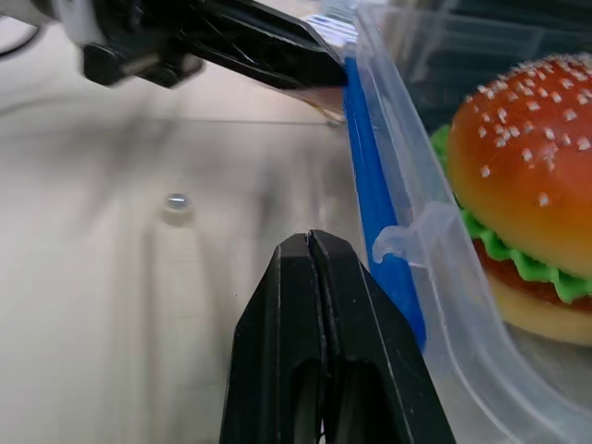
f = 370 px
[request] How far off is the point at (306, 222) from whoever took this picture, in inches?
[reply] 8.2 in, roughly.
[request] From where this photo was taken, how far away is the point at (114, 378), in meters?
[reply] It's about 0.131 m away.
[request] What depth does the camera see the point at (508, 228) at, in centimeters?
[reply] The point at (508, 228) sits about 12.6 cm away.
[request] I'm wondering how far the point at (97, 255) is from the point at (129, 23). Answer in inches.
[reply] About 4.0 in apart.
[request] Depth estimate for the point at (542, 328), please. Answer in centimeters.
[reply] That's 14.1 cm.
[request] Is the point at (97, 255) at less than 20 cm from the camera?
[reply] Yes.
